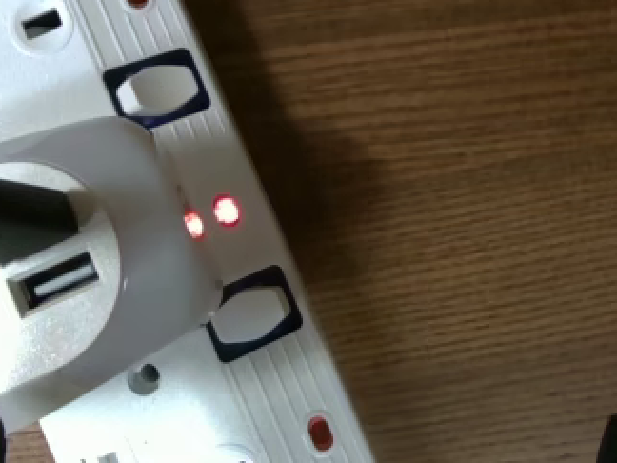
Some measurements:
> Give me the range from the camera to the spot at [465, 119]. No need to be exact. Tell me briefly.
I'd say 0.16 metres.
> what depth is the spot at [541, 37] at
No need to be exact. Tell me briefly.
Roughly 0.16 metres from the viewpoint.
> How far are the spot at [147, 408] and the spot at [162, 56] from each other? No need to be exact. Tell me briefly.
0.08 metres or so.
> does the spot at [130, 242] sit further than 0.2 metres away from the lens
No.
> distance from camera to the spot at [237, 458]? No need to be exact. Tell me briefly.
0.14 metres.
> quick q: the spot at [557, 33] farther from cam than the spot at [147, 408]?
Yes.
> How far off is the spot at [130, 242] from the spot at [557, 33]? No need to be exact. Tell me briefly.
That's roughly 0.12 metres.
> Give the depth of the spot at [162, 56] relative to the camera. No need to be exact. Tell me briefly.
Depth: 0.14 metres.
